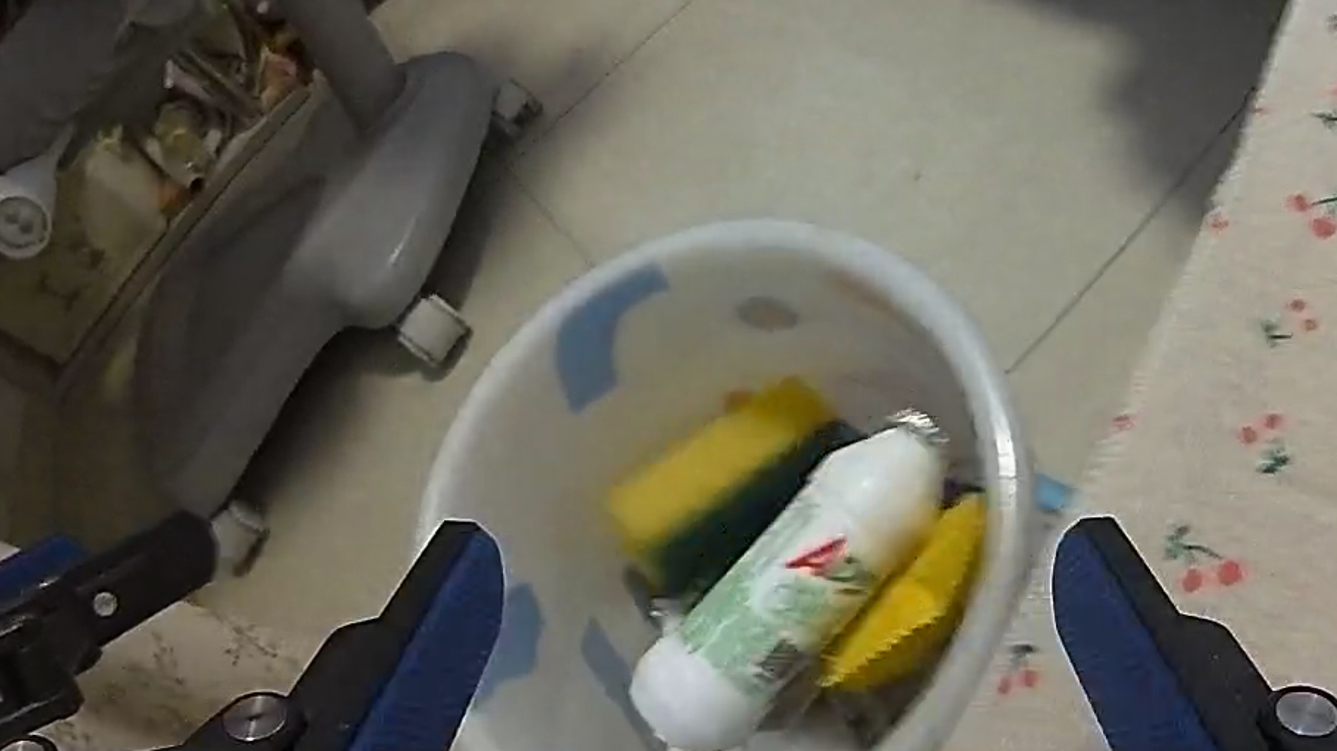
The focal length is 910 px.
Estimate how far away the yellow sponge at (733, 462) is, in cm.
33.2
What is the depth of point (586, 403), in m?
0.311
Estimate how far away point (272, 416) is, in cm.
79.6
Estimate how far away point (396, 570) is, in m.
0.695
